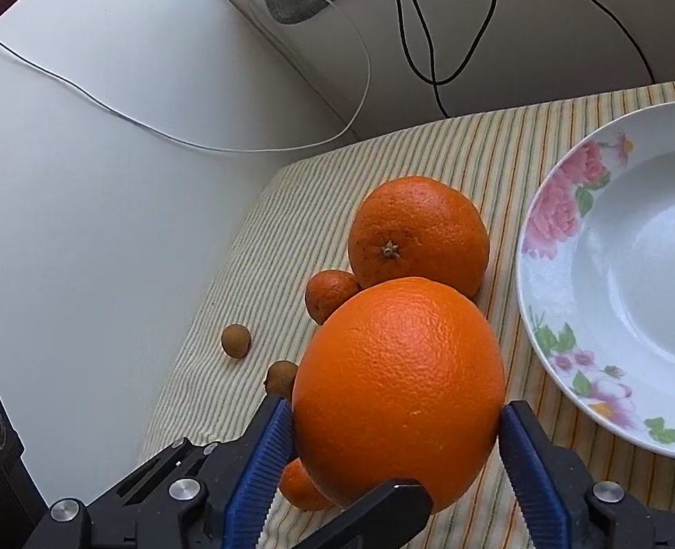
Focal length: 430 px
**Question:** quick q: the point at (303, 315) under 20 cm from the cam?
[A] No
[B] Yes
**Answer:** [A] No

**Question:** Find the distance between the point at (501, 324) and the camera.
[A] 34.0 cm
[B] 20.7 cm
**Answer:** [B] 20.7 cm

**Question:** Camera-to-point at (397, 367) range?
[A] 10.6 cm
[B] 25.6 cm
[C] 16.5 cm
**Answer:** [A] 10.6 cm

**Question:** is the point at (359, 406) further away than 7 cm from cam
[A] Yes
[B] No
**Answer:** [A] Yes

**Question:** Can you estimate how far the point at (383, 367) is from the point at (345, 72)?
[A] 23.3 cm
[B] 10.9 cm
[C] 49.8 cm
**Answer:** [C] 49.8 cm

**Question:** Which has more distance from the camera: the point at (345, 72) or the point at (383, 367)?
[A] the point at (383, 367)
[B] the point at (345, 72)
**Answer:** [B] the point at (345, 72)

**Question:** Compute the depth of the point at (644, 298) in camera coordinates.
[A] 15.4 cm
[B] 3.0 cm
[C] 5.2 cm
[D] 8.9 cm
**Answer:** [A] 15.4 cm

